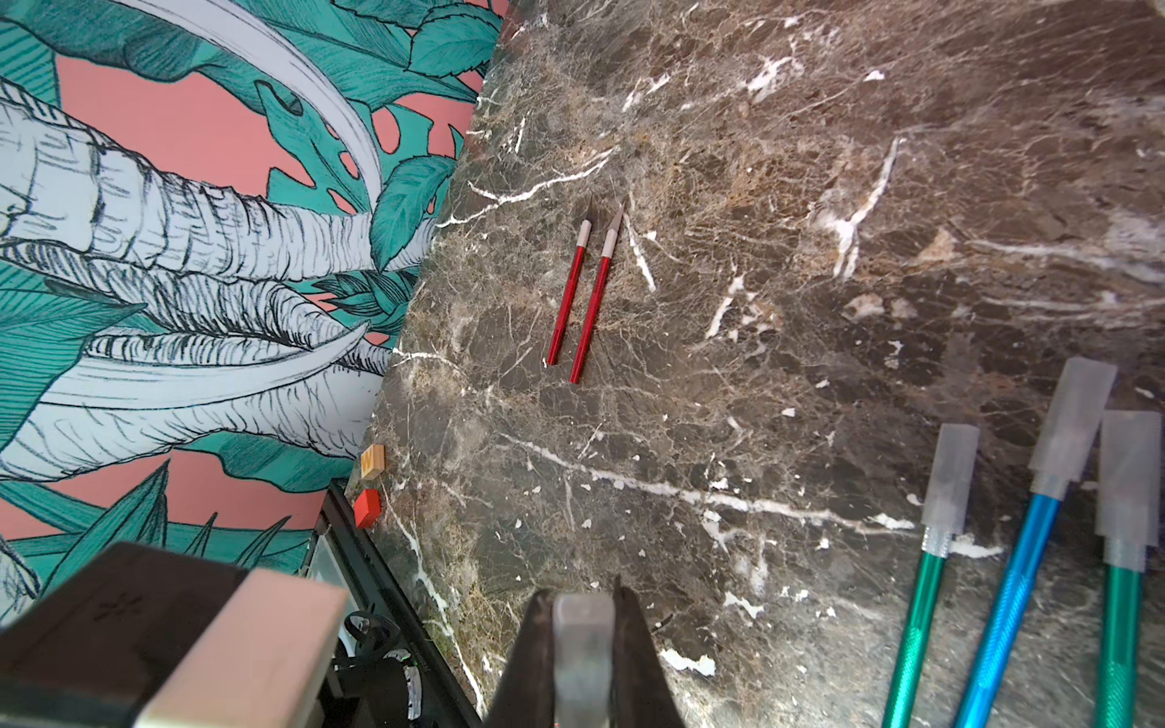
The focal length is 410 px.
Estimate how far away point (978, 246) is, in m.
0.18
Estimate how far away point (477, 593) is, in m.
0.34
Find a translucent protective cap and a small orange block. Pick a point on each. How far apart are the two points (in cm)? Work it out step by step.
Translucent protective cap: pixel (944, 509), depth ≈ 16.0 cm
Small orange block: pixel (366, 506), depth ≈ 46.2 cm
Gap across the image ≈ 39.3 cm
Depth gap = 46.2 − 16.0 = 30.2 cm
Total distance = √(gap across the image² + depth gap²) = √(39.3² + 30.2²) = 49.6 cm
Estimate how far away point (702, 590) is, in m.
0.22
